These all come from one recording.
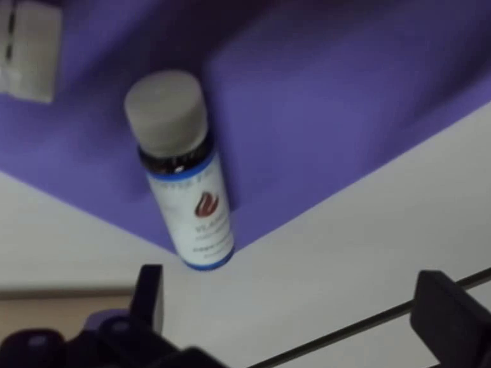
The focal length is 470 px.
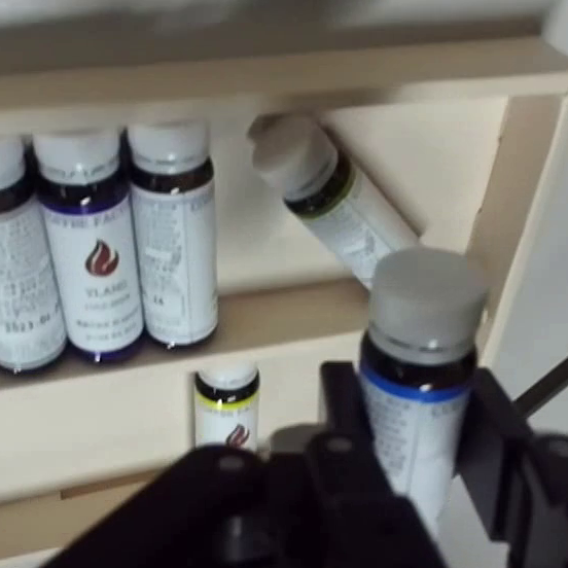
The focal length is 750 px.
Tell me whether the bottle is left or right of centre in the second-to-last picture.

left

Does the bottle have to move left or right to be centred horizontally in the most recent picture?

left

